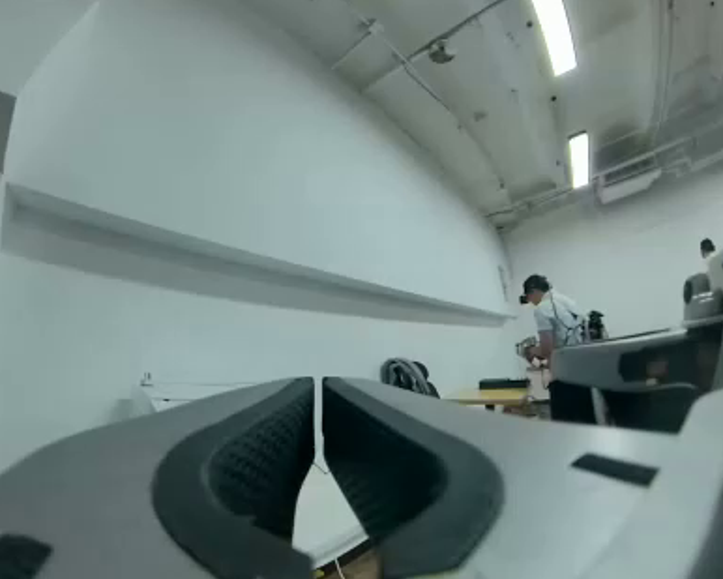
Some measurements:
**Question:** What's the depth of the point at 244,289 in this frame in m?
**Answer:** 1.082

**Question:** From this vantage point, how far off is the point at 141,177 in m?
**Answer:** 0.647

**Question:** What's the depth to the point at 366,197 in m?
**Answer:** 1.647

**Question:** the depth at the point at 253,102 in m?
**Answer:** 1.058

